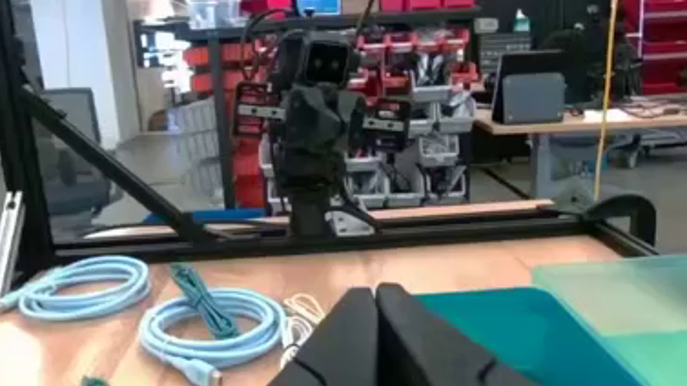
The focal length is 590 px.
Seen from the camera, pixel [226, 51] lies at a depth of 274 cm.
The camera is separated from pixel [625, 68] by 351 cm.
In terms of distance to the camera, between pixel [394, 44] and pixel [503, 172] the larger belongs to pixel [503, 172].
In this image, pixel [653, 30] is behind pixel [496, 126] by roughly 166 cm.
